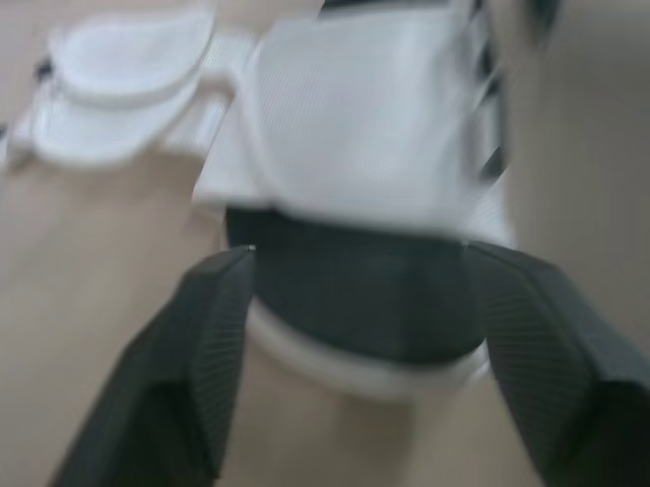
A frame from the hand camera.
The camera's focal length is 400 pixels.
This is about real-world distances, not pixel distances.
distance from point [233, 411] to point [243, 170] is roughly 3.5 inches
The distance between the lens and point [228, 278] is 3.1 inches.
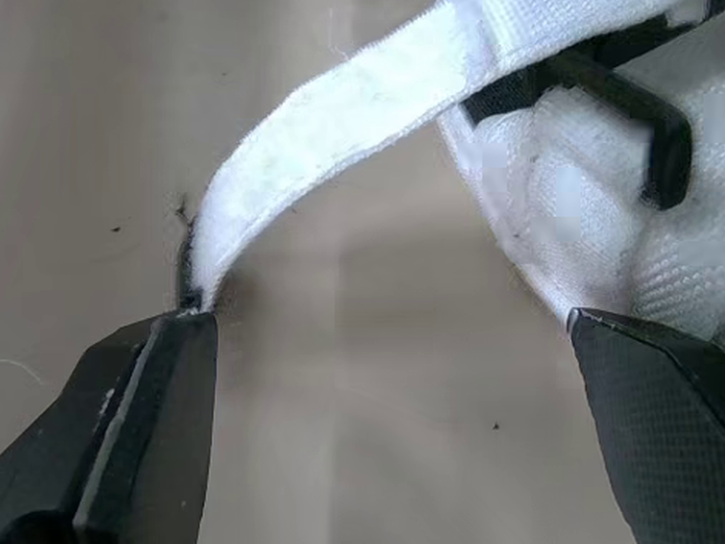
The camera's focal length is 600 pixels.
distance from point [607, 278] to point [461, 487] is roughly 1.8 inches
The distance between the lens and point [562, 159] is 3.9 inches.
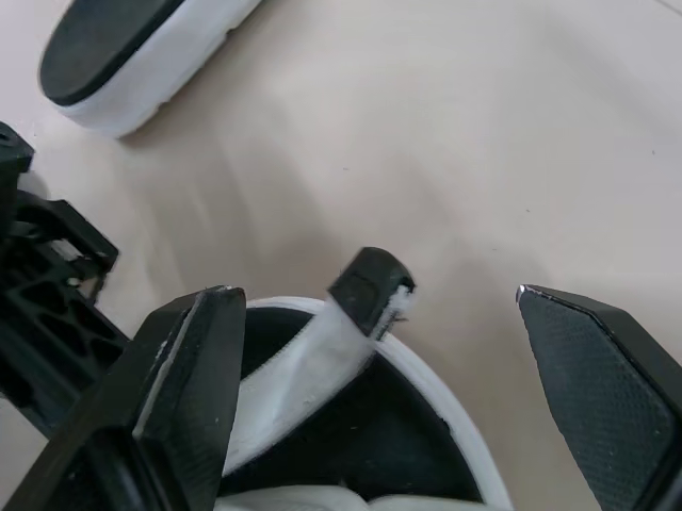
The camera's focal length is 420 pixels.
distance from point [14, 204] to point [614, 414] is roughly 5.8 inches
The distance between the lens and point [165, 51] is 7.1 inches.
